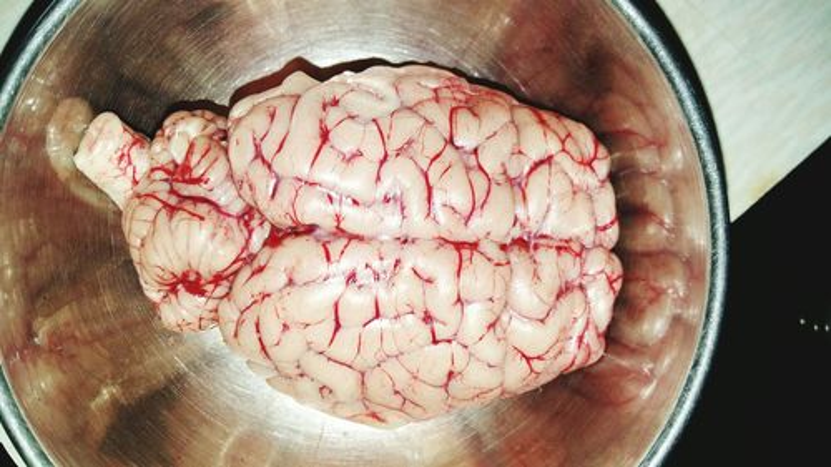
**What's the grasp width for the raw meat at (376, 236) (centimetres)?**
7.8

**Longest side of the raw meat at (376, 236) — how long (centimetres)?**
12.3

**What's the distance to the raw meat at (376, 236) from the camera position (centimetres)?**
25.5

